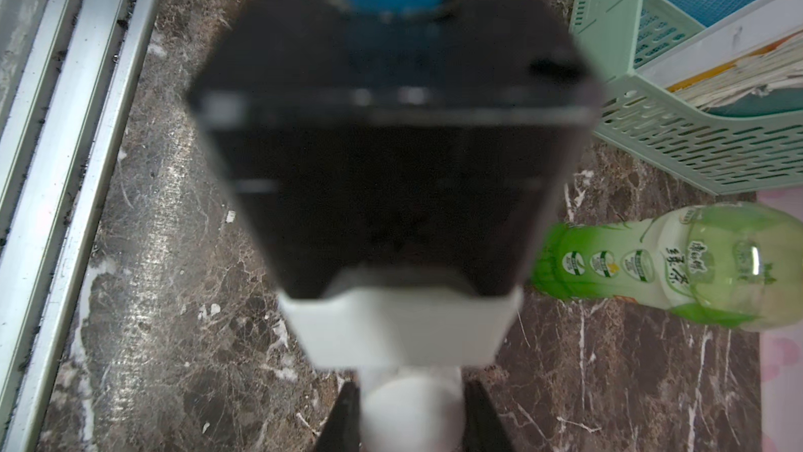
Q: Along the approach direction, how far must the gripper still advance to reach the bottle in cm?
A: 8.3 cm
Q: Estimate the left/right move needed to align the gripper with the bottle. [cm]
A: right 16.5 cm
